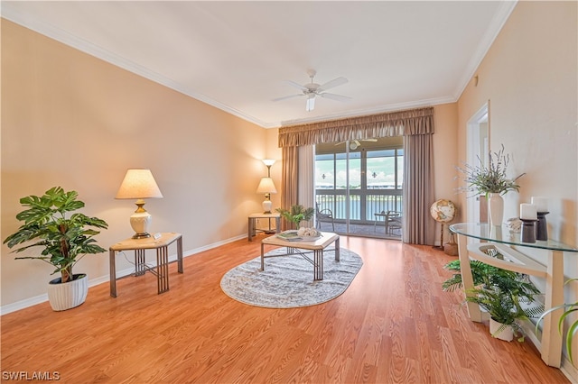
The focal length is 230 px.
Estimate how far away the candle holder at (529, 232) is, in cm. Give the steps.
Edges: (528, 219), (528, 243)
Physical size ≈ 14.5 cm
Size in pixels = 243 - 219 = 24 px
Distance from the camera = focal length · physical size / size in pixels = 230 · 14.5 / 24 = 139.0 cm
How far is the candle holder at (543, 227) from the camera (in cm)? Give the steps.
Edges: (543, 212), (541, 241)
Physical size ≈ 18.3 cm
Size in pixels = √((543 - 541)² + (241 - 212)²) = 29 px
Distance from the camera = focal length · physical size / size in pixels = 230 · 18.3 / 29 = 145.1 cm
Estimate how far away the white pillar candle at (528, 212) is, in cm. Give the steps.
Edges: (519, 211), (536, 211)
Physical size ≈ 10.5 cm
Size in pixels = 536 - 519 = 17 px
Distance from the camera = focal length · physical size / size in pixels = 230 · 10.5 / 17 = 142.1 cm
